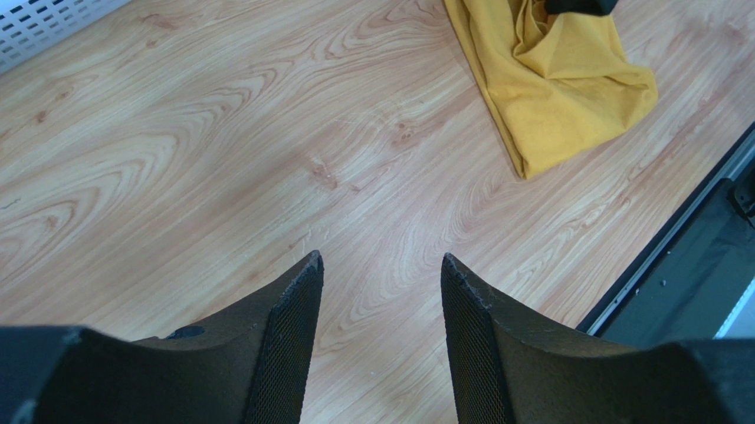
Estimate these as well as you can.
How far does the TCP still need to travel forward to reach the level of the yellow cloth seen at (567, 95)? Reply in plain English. 28.6 cm more.
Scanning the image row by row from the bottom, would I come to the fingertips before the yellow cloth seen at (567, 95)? Yes.
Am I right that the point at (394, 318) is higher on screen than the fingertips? No.
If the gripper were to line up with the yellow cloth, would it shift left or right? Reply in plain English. Hmm, right.
